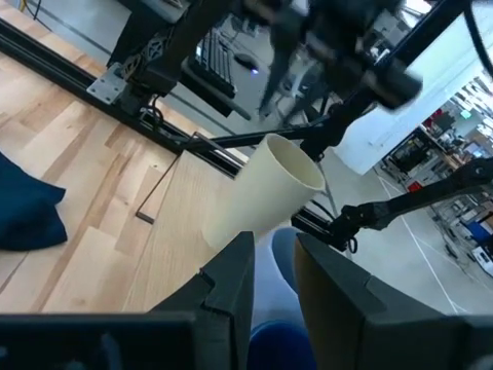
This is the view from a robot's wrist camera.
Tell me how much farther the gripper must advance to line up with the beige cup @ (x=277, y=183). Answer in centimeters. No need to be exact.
20 cm
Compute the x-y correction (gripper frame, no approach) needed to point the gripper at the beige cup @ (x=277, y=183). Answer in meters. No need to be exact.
right 0.02 m, down 0.05 m
